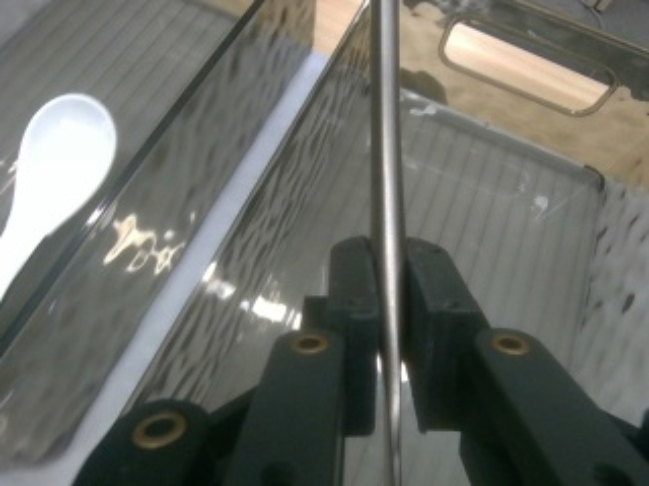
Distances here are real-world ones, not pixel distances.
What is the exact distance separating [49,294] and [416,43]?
0.660 ft

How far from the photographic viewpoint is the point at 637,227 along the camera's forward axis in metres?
0.195

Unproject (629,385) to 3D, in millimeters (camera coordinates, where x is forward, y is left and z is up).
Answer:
(159, -115, -54)

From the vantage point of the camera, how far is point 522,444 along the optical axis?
52 mm

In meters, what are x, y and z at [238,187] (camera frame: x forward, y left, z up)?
(0.229, 0.044, 0.029)

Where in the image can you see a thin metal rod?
(384,183)

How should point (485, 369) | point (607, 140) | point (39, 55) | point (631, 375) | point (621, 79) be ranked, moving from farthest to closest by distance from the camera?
1. point (39, 55)
2. point (607, 140)
3. point (621, 79)
4. point (631, 375)
5. point (485, 369)

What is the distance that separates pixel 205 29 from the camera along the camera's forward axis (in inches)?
10.48

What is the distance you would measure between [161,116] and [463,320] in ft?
0.709

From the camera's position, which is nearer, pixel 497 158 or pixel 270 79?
pixel 270 79

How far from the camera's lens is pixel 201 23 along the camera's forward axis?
26.8cm

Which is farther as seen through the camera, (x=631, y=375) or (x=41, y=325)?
(x=631, y=375)

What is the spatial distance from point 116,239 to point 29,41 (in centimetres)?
17.9

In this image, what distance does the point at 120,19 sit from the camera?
0.264 m

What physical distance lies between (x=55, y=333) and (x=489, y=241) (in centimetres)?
19.3

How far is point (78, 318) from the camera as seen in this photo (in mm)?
148

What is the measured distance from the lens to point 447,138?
249 millimetres

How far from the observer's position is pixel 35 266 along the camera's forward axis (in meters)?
0.204
